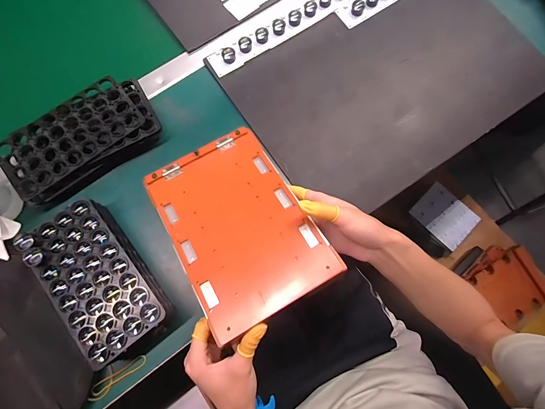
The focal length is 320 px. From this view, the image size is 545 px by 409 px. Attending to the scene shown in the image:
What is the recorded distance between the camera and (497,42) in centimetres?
52.8

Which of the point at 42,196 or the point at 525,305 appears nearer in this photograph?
the point at 42,196

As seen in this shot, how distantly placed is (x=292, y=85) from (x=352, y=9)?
0.179 m

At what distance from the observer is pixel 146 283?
393mm

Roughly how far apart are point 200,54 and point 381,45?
311 mm

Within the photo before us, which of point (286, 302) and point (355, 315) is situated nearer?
point (286, 302)

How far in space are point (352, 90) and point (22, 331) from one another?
59.2cm

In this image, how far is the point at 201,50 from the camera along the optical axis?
0.536 metres

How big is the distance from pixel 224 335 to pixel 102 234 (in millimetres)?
207

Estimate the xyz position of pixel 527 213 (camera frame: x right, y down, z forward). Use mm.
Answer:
(931, 34, 1152)

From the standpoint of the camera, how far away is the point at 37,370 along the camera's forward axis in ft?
1.343

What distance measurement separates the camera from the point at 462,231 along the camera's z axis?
96.3 cm

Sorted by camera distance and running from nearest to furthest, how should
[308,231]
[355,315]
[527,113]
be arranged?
[308,231]
[355,315]
[527,113]

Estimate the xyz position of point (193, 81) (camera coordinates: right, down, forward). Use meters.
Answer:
(-0.125, -0.195, 0.500)

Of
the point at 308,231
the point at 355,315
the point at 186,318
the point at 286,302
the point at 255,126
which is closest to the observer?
the point at 286,302

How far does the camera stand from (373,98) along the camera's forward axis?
51.6cm

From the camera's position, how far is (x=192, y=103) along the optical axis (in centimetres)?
49.4

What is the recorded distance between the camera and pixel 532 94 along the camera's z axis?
498 millimetres

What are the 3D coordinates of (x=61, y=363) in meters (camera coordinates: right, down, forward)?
(-0.281, 0.211, 0.420)

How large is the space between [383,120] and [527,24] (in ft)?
1.152

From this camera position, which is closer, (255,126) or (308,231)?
(308,231)

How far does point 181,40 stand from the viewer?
21.04 inches

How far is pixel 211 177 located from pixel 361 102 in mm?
275
